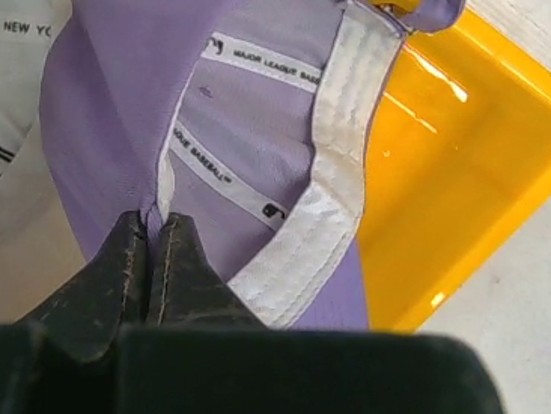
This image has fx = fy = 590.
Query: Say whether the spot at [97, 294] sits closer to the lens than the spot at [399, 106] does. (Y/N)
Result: Y
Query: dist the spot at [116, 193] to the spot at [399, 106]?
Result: 21.3 centimeters
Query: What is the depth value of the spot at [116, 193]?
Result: 14.5 centimeters
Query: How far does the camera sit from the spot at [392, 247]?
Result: 33.2 centimeters
